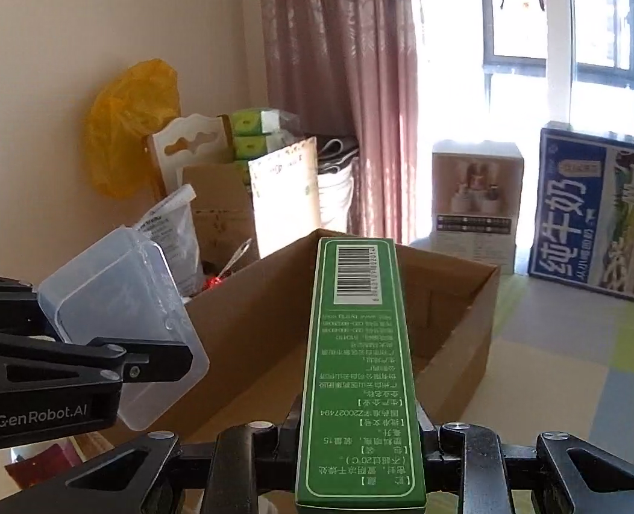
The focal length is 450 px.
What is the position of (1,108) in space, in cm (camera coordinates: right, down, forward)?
(-106.4, -51.9, 118.0)

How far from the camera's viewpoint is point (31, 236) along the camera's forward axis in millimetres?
1367

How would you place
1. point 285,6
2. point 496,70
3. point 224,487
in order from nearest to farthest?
1. point 224,487
2. point 285,6
3. point 496,70

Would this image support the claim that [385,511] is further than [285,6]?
No

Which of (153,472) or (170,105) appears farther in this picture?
(170,105)

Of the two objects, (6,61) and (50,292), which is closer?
(50,292)

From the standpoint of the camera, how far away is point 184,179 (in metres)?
1.24

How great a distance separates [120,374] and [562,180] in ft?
1.88

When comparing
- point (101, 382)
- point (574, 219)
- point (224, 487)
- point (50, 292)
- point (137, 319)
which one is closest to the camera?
point (224, 487)

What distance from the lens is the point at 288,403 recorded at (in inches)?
17.07

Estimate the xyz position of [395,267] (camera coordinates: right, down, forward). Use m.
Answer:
(0.026, 0.003, 0.146)

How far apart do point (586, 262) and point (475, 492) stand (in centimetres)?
60.4

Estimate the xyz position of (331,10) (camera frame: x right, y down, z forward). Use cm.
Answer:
(3.9, -99.3, 161.7)

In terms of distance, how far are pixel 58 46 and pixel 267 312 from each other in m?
1.45

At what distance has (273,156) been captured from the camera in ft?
4.05

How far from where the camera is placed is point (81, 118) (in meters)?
1.43

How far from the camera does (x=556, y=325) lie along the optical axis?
505mm

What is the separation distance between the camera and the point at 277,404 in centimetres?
43.3

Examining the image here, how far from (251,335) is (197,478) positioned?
0.37 meters

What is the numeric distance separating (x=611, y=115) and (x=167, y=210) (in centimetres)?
276.1

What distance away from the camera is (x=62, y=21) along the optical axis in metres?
1.26

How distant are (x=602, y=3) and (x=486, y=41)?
906 millimetres

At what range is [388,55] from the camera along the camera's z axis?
1509mm
